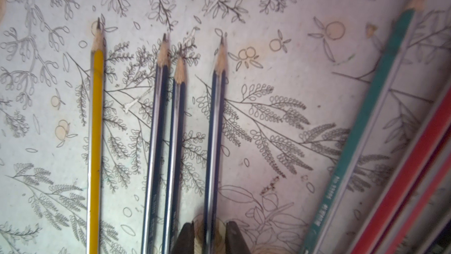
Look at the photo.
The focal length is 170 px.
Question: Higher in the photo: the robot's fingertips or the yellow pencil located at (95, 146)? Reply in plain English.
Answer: The yellow pencil located at (95, 146) is higher in the photo.

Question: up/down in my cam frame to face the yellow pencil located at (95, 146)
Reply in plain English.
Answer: Needs to go up.

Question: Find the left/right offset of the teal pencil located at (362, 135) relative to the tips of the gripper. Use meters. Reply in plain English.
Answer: About 0.070 m right.

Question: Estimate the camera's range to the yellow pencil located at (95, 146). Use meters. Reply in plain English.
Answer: Somewhere near 0.106 m.

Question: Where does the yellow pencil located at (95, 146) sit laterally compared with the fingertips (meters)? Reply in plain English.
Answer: Something like 0.072 m left.

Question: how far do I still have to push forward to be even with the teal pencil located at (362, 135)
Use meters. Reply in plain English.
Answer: 0.008 m from the fingertips.

